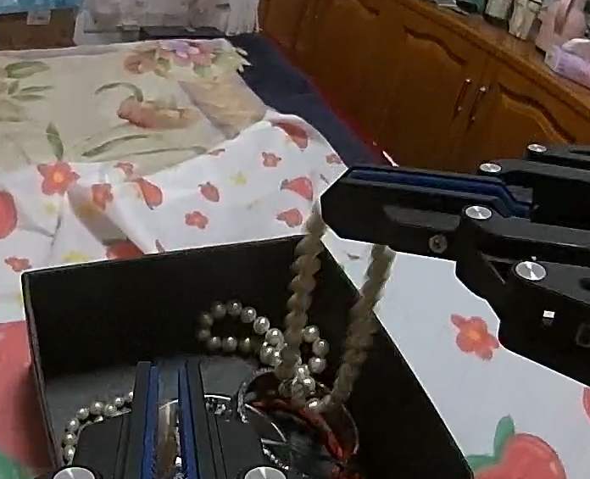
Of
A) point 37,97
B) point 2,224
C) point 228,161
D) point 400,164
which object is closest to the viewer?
point 2,224

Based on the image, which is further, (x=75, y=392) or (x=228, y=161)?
(x=228, y=161)

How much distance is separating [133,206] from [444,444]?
1.775 feet

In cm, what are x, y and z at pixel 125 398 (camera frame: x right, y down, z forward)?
(-6.9, 6.7, 20.3)

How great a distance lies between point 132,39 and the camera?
1.901 meters

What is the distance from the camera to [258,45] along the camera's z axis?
1.378 m

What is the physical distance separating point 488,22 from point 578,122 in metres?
0.591

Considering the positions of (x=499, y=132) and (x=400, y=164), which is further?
(x=400, y=164)

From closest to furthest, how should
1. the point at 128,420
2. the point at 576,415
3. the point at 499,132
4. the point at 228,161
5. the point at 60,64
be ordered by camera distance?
the point at 128,420 → the point at 576,415 → the point at 228,161 → the point at 60,64 → the point at 499,132

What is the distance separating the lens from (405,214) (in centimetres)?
14.3

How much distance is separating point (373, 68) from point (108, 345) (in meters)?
1.661

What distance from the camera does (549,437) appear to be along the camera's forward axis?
0.260 m

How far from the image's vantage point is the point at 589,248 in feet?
0.352

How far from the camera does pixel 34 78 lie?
3.192 ft

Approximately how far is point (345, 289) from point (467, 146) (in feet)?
4.466

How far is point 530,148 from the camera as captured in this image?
6.49 inches

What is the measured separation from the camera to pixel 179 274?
8.10 inches

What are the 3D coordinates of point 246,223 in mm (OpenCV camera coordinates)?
(-65, -21, 695)

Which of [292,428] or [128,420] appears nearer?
[128,420]

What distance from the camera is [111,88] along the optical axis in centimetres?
102.2

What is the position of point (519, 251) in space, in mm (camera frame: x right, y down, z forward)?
(54, 3, 116)

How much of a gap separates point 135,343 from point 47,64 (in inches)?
41.00
